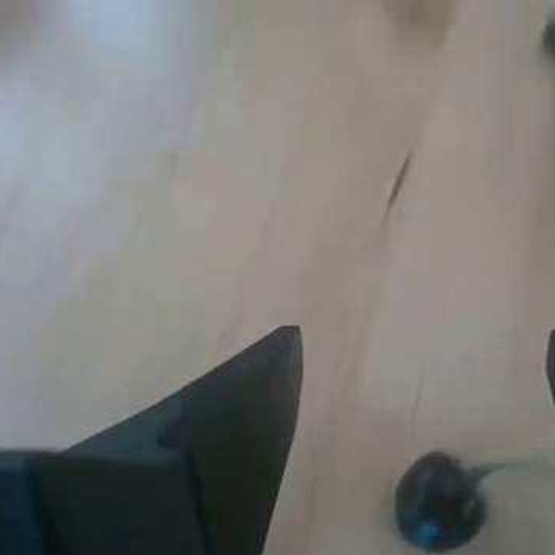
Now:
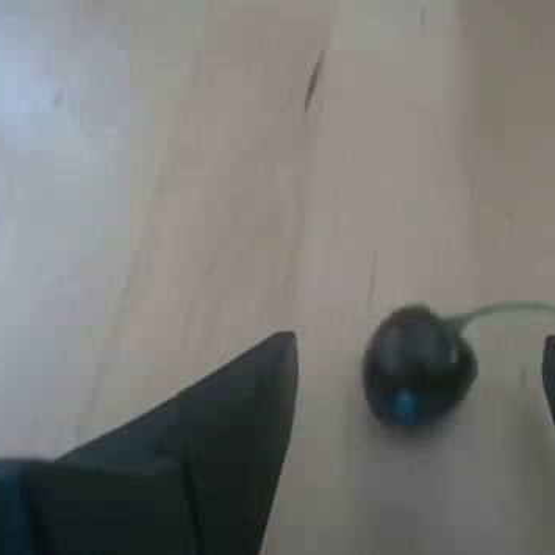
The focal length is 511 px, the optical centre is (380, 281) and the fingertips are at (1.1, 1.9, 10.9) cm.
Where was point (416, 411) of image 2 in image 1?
[431, 542]
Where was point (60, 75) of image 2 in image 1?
[181, 124]
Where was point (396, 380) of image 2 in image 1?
[421, 515]
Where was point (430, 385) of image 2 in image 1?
[450, 520]
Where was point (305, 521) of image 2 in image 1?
out of view
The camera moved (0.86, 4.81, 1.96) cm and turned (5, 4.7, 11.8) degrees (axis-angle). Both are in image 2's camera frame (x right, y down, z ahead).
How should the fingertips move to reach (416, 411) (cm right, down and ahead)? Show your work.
Match in image 1: (431, 542)
Lens distortion: small
Without the rotation = (431, 542) rotated by (-5, -4.7, -11.8) degrees = (450, 585)
Shift in y = 585 - 411 = 174 px
Pixels from centre = 585 - 281 = 304 px
Depth = (focal length * move down - pixels from centre * move ahead) / shift = (511 * 4.81 - 304 * 1.96) / 174 = (2457.91 - 595.84) / 174 = 1862.07 / 174 = 10.7 cm
Right of the camera = (x - centre x) * depth / focal length = (416 - 380) * 10.7 / 511 = 0.8 cm
Down from the camera = (y - centre y) * depth / focal length = (411 - 281) * 10.7 / 511 = 2.7 cm
From the fingertips = (right, down, depth) - fingertips = (0.8, 2.7, 10.7) - (1.1, 1.9, 10.9) = (-0.3, 0.8, -0.2) cm
Between the fingers? yes
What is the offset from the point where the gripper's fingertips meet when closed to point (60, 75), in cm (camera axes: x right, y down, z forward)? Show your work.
Match in image 1: (181, 124)
Lens distortion: small
Without the rotation = (181, 124) rotated by (-5, -4.7, -11.8) degrees = (111, 215)
Shift in y = 215 - 75 = 140 px
Pixels from centre = 215 - 281 = -66 px
Depth = (focal length * move down - pixels from centre * move ahead) / shift = (511 * 4.81 - (-66) * 1.96) / 140 = (2457.91 - (-129.36)) / 140 = 2587.27 / 140 = 18.5 cm
Right of the camera ≈ -11.8 cm
Down from the camera ≈ -7.6 cm
From the fingertips = (right, down, depth) - fingertips = (-11.8, -7.6, 18.5) - (1.1, 1.9, 10.9) = (-12.9, -9.5, 7.6) cm
Between the fingers? no
